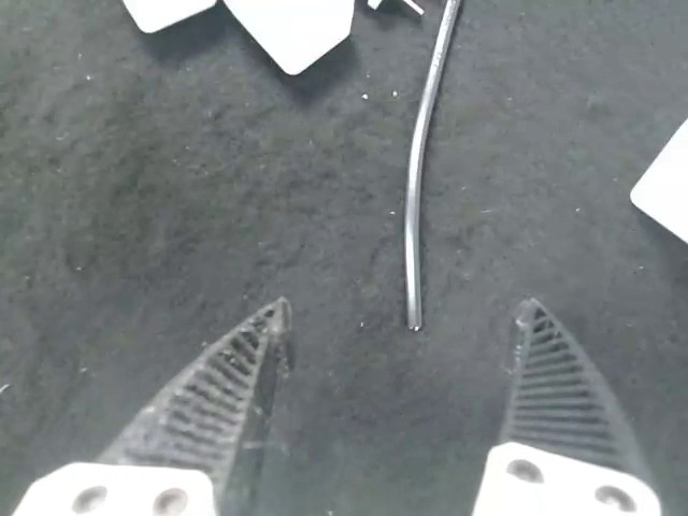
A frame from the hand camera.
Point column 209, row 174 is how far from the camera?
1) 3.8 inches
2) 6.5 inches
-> 2)
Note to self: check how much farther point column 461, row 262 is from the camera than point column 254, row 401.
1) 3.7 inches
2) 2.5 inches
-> 2)
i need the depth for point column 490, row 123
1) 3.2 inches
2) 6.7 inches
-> 2)
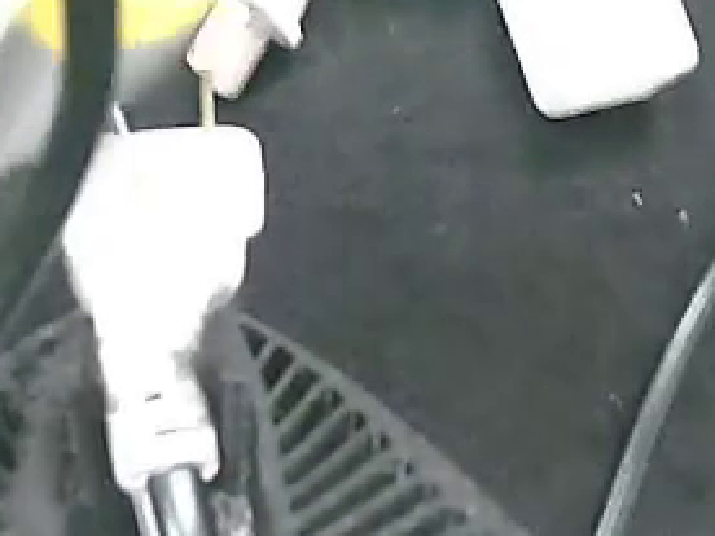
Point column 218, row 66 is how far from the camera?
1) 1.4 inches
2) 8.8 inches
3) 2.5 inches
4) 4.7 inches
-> 2)
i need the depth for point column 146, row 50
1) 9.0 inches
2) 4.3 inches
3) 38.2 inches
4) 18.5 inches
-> 1)
